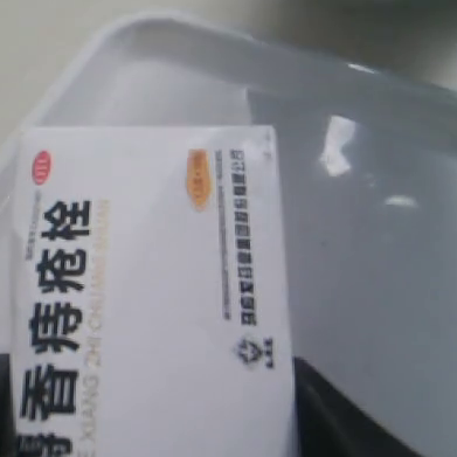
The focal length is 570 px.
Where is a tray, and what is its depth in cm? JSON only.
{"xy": [382, 246], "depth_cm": 19.4}
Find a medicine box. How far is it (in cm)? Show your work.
Location: (150, 327)
Endpoints: (13, 338), (290, 338)
Apparent size = 290 - 13 = 277 px
Actual size ≈ 4.9 cm
Depth = focal length × actual size / apparent size = 570 × 4.9 / 277 = 10.1 cm
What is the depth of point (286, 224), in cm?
20.1
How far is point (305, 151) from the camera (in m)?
0.216
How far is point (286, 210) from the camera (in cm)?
20.4
